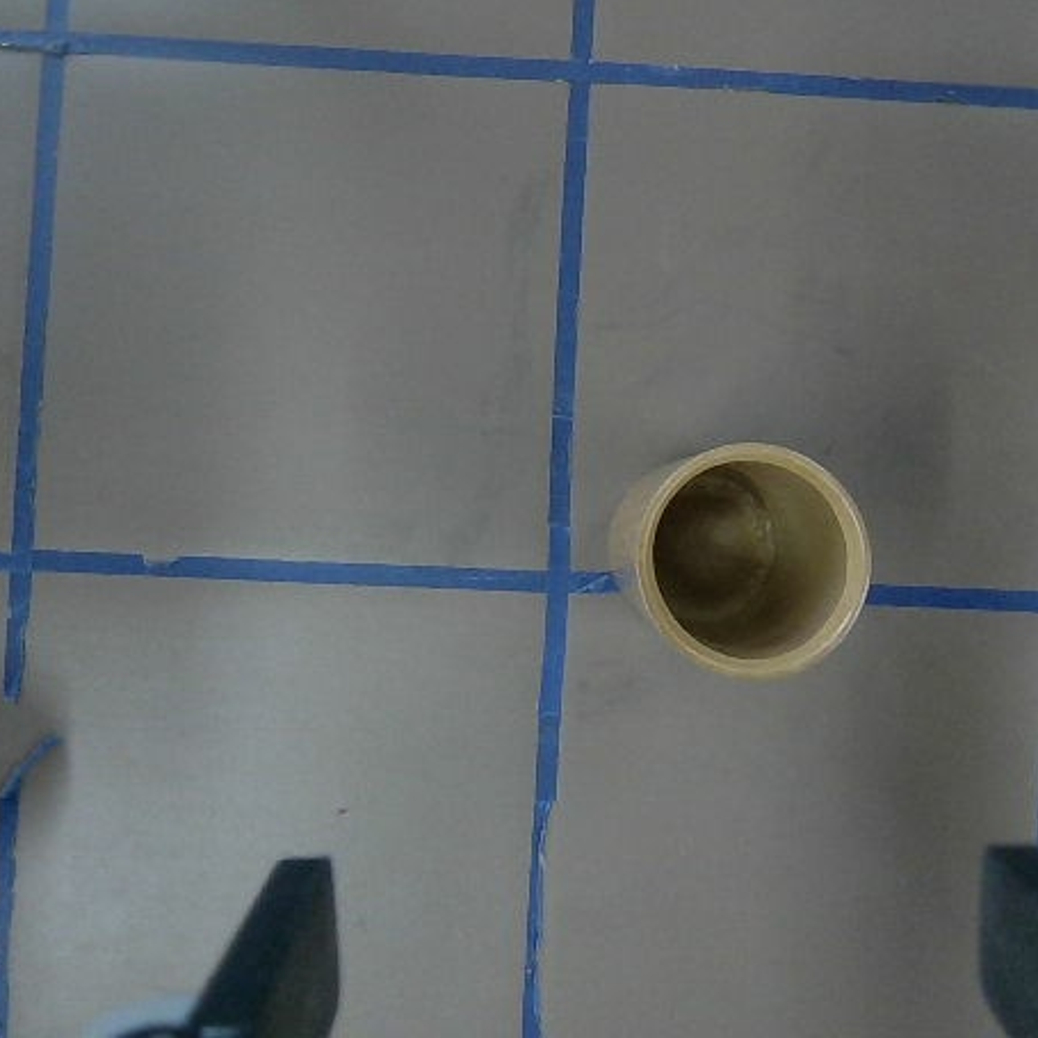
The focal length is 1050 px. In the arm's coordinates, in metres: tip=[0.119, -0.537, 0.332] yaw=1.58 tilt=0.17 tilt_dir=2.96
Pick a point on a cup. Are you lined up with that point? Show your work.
Cup: pixel (738, 546)
Going straight down, the gripper lands at: (580, 664)
Gap right in the picture ~ 0.073 m
Gap up in the picture ~ 0.054 m
Picture right, in the arm's axes = (cos(yaw), sin(yaw)) = (cos(1.58), sin(1.58)) = (-0.009, 1.000)
Picture up, in the arm's axes = (-sin(yaw), cos(yaw)) = (-1.000, -0.009)
Move = gap right * picture right + gap up * picture up = 0.073 * (-0.009, 1.000) + 0.054 * (-1.000, -0.009) = (-0.055, 0.073) m
Goal = tip + move = (0.119, -0.537) + (-0.055, 0.073) = (0.064, -0.464) m
Distance to move = sqrt((-0.055)**2 + 0.073**2) = 0.091 m
Lined up (within 0.02 m)? 0.091 >= 0.02, so no
